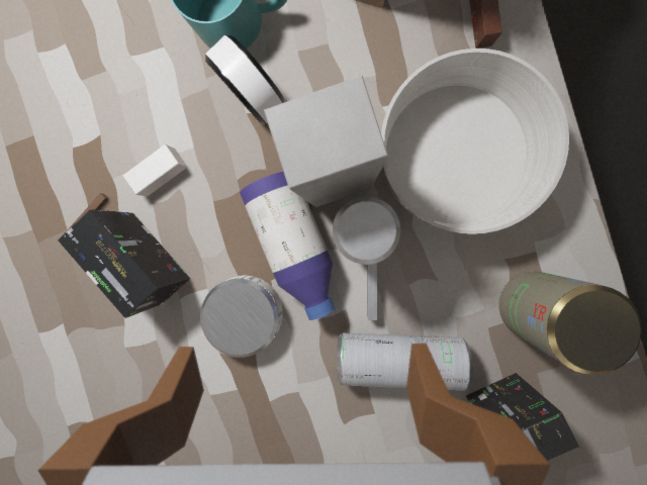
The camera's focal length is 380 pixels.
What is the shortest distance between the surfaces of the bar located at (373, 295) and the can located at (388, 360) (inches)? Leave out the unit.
0.6
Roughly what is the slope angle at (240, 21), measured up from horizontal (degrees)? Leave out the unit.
89
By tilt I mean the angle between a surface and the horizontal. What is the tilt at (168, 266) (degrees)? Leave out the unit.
90
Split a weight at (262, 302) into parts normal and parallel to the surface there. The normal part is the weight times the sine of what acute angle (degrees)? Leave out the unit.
89
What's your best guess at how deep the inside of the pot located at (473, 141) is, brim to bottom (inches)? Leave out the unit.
2.4
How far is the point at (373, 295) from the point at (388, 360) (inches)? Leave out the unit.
2.7
